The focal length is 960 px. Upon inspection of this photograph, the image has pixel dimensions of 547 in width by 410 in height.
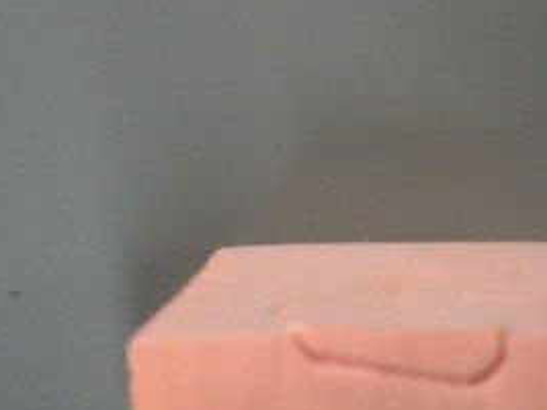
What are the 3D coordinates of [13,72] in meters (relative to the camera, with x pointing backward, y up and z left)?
(-0.159, 0.021, 0.042)

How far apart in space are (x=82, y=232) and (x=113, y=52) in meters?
0.030

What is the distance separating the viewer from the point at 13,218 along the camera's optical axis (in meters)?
0.162

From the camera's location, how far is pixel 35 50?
158 mm

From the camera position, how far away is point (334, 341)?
9.8 centimetres

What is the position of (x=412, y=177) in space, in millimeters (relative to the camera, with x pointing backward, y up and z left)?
(-153, 4, -22)

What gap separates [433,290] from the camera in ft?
0.386

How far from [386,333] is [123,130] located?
0.075m

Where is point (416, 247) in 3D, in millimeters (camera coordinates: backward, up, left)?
(-148, -7, -22)

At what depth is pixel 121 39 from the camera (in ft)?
0.512

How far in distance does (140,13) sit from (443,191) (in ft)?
0.185

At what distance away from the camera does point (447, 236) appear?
15.3 cm

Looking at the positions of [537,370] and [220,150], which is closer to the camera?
[537,370]

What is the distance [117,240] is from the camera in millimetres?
160

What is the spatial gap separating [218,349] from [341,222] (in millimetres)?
59

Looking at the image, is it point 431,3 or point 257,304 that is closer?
point 257,304

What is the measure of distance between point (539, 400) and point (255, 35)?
8.0 cm

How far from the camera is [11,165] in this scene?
16.1 cm

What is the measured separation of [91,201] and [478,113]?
0.212 feet

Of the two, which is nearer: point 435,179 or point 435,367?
point 435,367

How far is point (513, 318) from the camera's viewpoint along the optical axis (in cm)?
10.2
